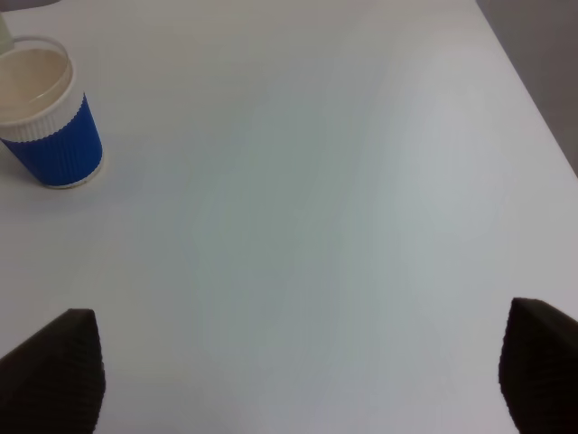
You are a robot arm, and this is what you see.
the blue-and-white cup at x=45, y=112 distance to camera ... 14.7 inches
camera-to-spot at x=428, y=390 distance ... 13.4 inches
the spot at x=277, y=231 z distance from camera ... 16.4 inches
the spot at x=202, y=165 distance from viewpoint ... 18.1 inches
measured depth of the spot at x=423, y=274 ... 15.3 inches
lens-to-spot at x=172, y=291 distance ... 15.3 inches
